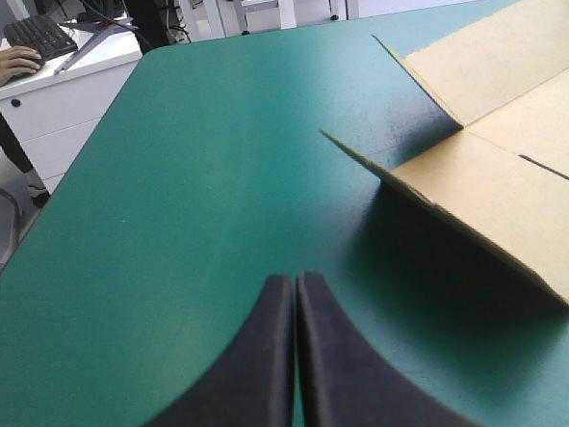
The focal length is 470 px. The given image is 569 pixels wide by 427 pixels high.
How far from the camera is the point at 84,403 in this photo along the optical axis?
0.976ft

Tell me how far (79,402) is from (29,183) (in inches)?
52.09

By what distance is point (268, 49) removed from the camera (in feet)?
2.142

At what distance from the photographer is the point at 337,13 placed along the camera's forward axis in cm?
197.5

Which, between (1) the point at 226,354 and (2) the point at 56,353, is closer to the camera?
(1) the point at 226,354

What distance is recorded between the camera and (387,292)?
0.326m

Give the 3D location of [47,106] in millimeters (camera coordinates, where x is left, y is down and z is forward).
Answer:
(544, -247, 1095)

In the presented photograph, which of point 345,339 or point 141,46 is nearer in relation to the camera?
point 345,339

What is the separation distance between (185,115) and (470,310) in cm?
37.7

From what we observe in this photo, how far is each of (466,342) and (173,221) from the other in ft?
0.805

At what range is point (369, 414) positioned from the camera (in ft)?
0.209

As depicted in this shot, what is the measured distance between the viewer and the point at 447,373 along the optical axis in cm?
27.9

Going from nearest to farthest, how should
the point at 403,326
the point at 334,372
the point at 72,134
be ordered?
the point at 334,372 → the point at 403,326 → the point at 72,134

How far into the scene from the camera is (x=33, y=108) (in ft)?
3.576

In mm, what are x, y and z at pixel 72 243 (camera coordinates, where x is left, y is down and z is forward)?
(177, 25, 406)

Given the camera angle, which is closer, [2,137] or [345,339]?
[345,339]

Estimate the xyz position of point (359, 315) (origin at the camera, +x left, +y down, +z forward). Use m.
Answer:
(-0.049, 0.066, 0.315)

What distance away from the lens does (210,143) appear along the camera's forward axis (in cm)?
49.3

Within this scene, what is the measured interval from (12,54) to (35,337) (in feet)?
3.026

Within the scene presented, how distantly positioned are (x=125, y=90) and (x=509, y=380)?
1.771 ft

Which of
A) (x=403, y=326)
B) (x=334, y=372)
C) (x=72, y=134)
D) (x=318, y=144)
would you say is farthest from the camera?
(x=72, y=134)

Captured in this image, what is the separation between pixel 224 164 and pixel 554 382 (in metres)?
0.315

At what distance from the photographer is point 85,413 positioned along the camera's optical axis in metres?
0.293
